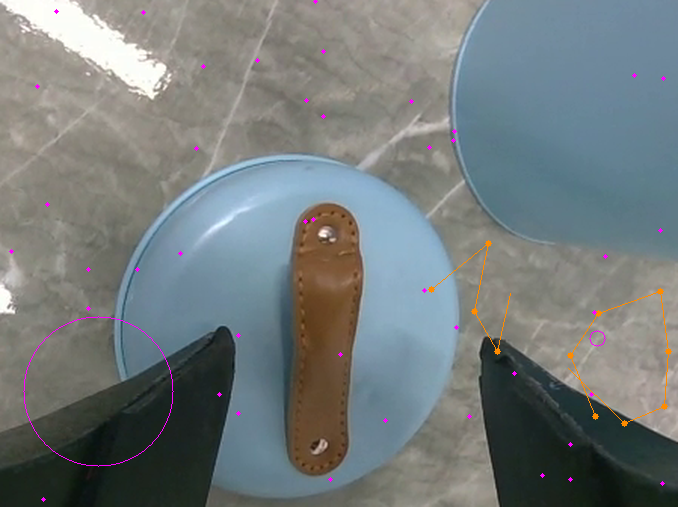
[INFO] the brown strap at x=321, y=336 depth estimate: 16.1 centimeters.
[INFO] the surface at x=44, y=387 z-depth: 17.4 centimeters.
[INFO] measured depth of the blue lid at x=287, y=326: 16.5 centimeters.
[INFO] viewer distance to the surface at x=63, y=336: 17.4 centimeters.
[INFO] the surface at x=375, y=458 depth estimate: 19.2 centimeters.
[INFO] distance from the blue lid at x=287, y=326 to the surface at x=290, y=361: 1.0 centimeters.
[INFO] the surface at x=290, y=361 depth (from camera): 16.6 centimeters.
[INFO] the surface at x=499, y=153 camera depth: 19.4 centimeters.
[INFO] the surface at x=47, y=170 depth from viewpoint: 16.7 centimeters.
